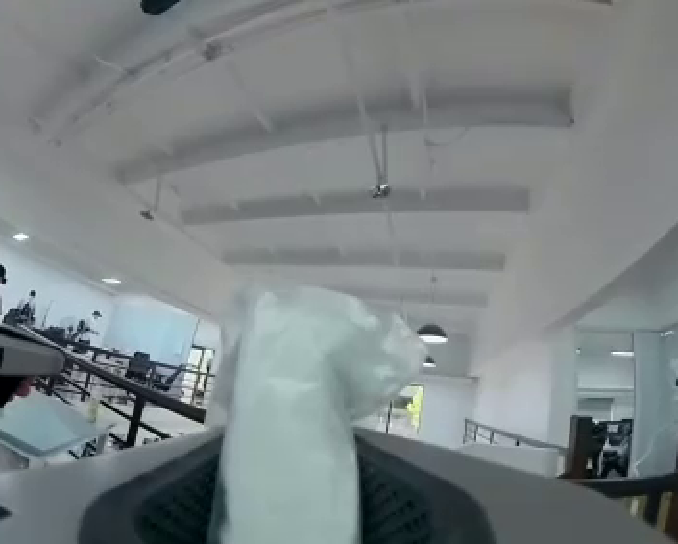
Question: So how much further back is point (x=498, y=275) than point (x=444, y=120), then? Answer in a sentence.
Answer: Relative to the camera, point (x=498, y=275) is deeper than point (x=444, y=120) by 254 cm.

